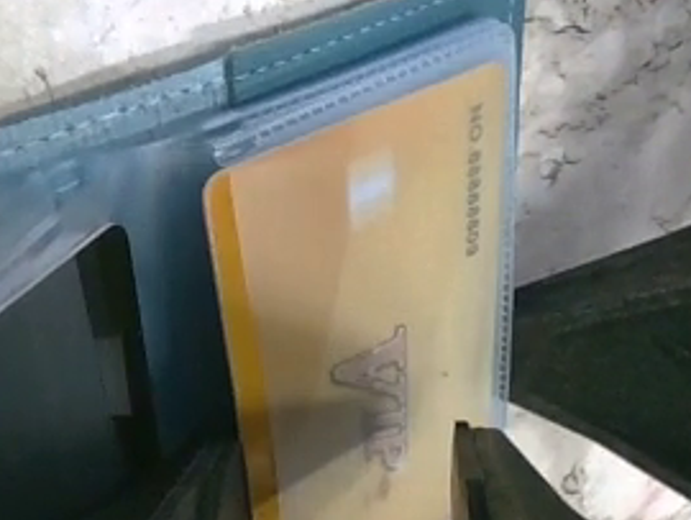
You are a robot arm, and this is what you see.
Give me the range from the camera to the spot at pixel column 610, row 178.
I'd estimate 0.207m.
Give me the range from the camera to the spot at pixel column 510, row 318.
I'd estimate 0.172m.
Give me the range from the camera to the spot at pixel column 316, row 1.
I'd estimate 0.135m.
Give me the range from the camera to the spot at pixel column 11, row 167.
I'd estimate 0.111m.
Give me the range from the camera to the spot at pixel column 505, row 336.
I'd estimate 0.172m.
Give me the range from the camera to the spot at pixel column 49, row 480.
I'd estimate 0.122m.
